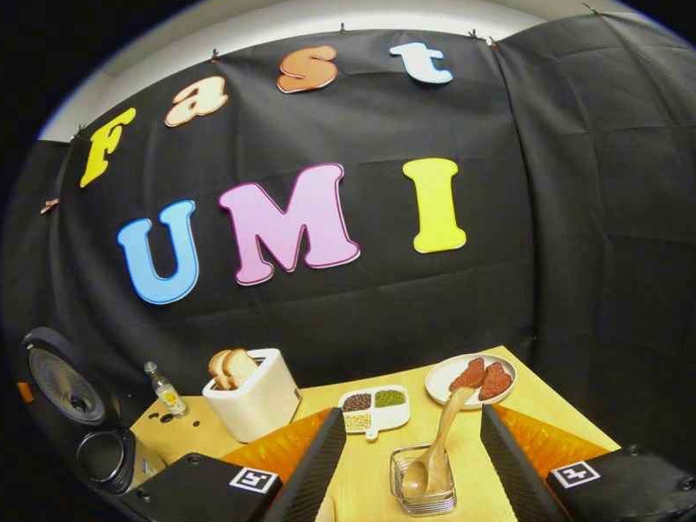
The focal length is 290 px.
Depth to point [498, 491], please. 209 mm
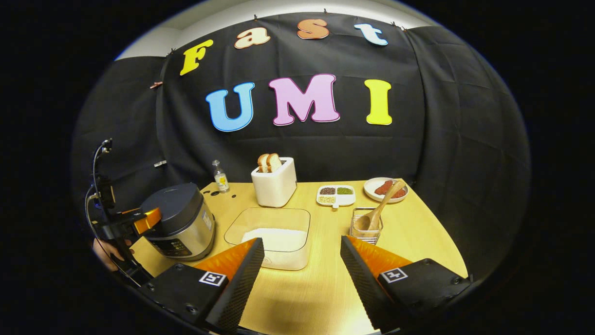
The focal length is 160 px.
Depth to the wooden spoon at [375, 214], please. 339 mm
